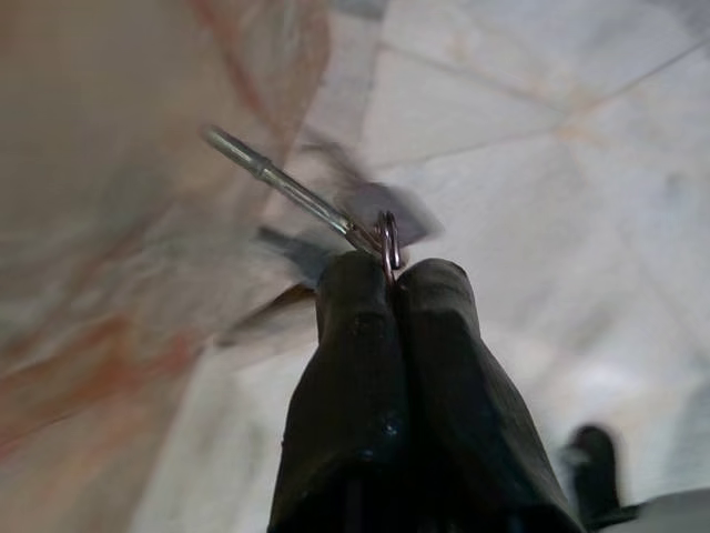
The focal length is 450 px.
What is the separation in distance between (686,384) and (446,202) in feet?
1.418

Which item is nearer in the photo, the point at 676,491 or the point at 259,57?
the point at 259,57

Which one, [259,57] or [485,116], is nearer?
[259,57]

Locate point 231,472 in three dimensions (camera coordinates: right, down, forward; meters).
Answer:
(-0.176, 0.289, 0.625)

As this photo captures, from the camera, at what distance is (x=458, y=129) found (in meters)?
0.718

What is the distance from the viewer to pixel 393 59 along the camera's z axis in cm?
74.3

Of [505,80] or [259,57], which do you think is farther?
[505,80]

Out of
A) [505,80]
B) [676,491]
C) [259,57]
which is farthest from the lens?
[505,80]

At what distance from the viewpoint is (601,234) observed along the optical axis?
0.686 metres

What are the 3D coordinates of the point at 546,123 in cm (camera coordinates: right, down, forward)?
(30.6, -22.9, 72.7)

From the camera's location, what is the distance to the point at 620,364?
64.8 cm

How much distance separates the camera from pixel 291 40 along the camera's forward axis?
0.356 metres

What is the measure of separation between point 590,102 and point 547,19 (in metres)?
0.179

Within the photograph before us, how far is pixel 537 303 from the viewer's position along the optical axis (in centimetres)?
66.7

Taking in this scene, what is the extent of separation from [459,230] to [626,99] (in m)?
0.383

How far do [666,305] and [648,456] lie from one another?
0.218 metres

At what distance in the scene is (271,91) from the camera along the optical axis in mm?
357

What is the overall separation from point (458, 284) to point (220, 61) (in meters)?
0.256

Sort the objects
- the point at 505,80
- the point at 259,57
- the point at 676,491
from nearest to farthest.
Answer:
the point at 259,57 → the point at 676,491 → the point at 505,80

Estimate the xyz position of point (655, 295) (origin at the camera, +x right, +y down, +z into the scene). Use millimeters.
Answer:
(444, 46, 668)

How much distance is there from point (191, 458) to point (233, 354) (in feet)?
0.503

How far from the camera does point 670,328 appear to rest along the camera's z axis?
0.659m

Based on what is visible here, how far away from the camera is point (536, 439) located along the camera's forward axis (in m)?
0.072
